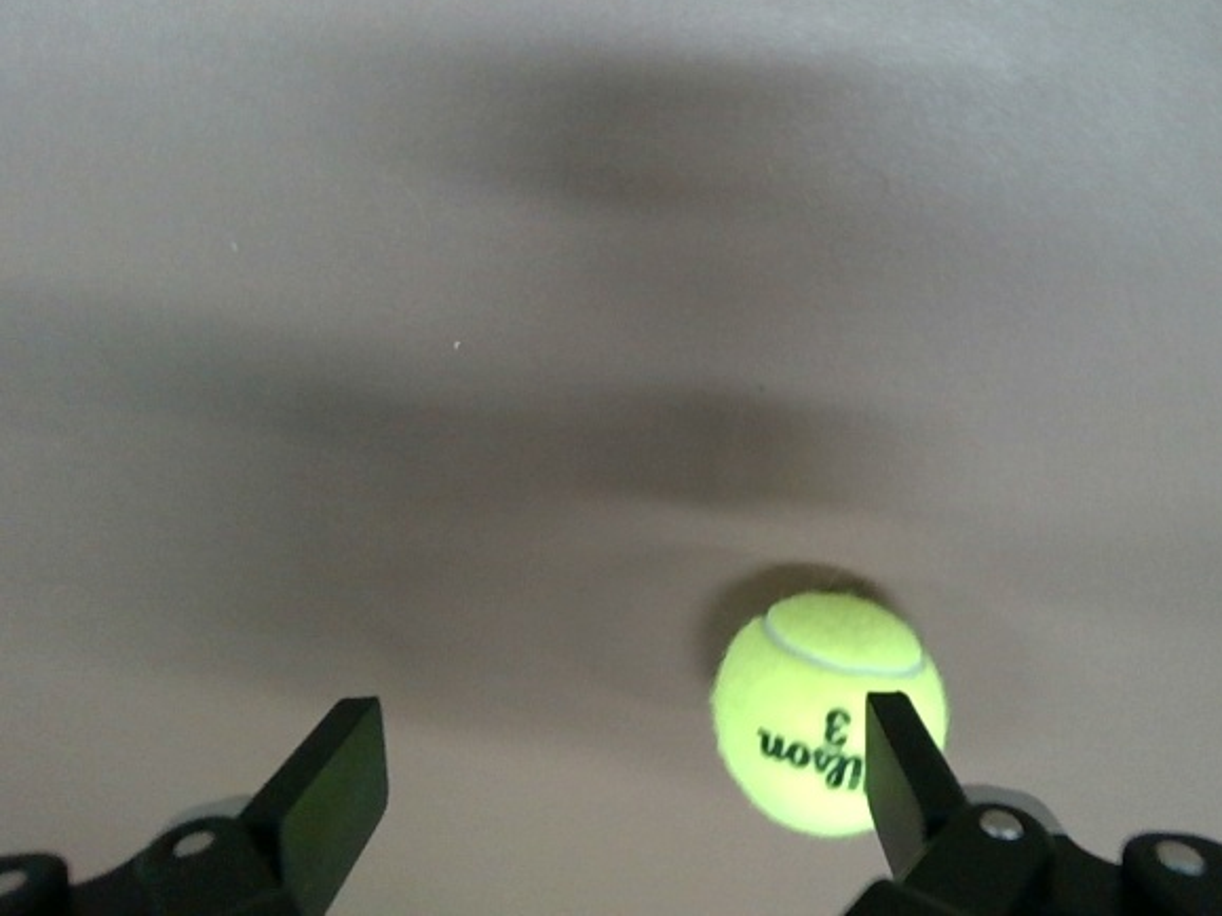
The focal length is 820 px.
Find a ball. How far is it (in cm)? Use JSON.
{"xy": [798, 672], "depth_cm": 22.1}
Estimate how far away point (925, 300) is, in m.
0.228
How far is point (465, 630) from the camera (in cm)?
29.0
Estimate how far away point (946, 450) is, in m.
0.243
